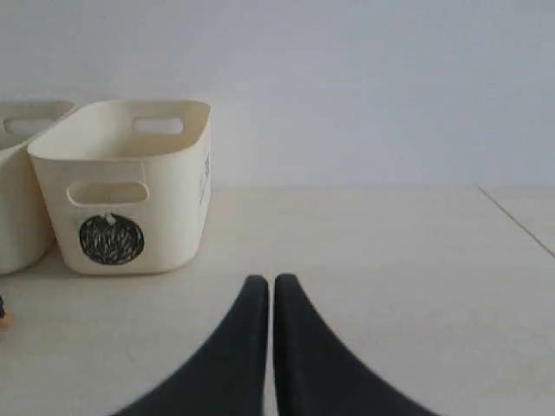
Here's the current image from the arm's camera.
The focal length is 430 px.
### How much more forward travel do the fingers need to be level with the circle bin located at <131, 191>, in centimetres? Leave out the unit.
33.7

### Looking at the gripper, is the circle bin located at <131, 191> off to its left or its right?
left

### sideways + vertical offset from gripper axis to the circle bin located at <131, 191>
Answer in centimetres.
15.3 to the left / 9.2 down

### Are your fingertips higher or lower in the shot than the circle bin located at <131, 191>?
lower

